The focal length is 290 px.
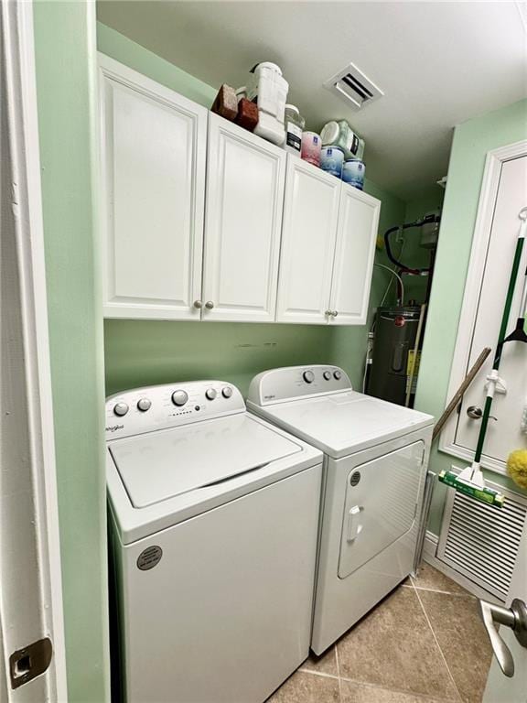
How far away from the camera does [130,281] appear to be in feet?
3.48

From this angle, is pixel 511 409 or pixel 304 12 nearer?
pixel 304 12

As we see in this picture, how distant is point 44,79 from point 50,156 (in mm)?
102

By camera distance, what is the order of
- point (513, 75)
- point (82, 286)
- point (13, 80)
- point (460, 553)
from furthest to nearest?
1. point (460, 553)
2. point (513, 75)
3. point (82, 286)
4. point (13, 80)

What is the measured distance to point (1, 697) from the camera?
35cm

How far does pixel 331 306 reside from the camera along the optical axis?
1716 mm

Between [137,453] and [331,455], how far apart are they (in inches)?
28.8

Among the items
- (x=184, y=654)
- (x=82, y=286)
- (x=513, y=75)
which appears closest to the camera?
(x=82, y=286)

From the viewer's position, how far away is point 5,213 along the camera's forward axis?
0.32 metres

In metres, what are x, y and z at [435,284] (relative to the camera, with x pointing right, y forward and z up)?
(1.08, 1.82, 0.42)

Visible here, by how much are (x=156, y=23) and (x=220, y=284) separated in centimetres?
105

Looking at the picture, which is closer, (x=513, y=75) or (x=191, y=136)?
(x=191, y=136)

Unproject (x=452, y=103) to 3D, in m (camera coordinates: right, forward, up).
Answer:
(0.99, 1.51, 1.30)

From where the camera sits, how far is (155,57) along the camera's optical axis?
4.26ft

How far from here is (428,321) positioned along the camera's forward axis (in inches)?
72.8

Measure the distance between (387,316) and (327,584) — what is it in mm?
1731

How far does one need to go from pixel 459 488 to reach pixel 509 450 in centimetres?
33

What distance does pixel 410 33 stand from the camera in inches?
45.1

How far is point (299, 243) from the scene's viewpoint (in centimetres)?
150

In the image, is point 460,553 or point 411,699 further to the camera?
point 460,553

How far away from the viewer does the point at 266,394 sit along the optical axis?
1.60 meters

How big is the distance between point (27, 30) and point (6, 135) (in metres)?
0.15

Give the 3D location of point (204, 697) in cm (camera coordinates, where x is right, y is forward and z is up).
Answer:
(-19, 94, -112)
